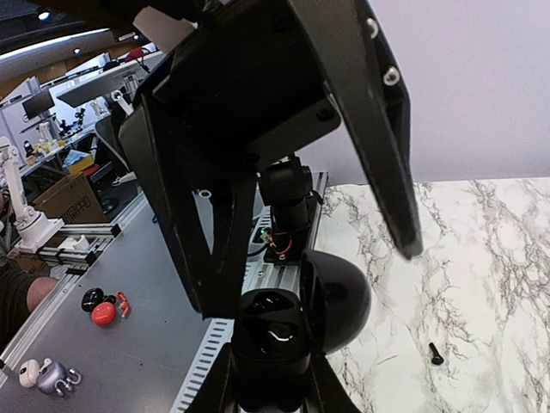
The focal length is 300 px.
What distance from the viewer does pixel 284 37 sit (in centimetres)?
9.1

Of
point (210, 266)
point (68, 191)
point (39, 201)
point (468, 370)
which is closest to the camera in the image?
point (210, 266)

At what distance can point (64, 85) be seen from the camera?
2992 millimetres

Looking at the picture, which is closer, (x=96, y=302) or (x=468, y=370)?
(x=468, y=370)

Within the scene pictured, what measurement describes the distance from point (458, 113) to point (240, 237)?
25.65 inches

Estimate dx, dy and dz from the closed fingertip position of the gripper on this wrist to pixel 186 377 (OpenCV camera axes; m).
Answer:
(-0.108, 0.176, 0.242)

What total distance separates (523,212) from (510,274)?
0.179 meters

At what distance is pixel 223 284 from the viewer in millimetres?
91

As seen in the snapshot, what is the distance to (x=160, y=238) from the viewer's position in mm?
637

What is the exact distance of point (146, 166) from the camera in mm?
93

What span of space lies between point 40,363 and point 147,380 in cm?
24.8

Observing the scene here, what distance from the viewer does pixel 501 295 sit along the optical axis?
0.311 metres

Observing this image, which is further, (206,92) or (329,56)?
(206,92)

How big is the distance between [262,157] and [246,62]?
0.052 meters

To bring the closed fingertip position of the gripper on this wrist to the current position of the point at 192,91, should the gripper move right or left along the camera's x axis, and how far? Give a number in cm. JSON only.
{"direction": "left", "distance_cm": 3.0}

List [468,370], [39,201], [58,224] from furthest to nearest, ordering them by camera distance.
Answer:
[39,201] → [58,224] → [468,370]

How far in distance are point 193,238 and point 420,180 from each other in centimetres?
69.2

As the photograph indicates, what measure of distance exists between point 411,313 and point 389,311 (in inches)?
1.18

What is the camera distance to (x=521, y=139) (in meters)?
0.517

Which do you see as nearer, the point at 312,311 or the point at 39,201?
the point at 312,311

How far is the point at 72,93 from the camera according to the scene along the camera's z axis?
26.97 inches

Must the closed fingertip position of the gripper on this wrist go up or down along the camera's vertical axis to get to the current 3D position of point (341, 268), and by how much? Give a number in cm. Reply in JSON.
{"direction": "up", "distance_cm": 3.4}

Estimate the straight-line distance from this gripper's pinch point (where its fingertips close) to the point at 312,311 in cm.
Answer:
2.9

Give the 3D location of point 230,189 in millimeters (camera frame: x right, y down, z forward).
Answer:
(-15, -6, 124)

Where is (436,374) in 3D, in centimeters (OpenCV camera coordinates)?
(19.3, 19.3, 26.1)

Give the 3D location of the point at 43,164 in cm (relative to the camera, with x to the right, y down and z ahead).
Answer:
(-231.2, -41.0, 243.9)

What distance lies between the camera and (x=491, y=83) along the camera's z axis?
18.96 inches
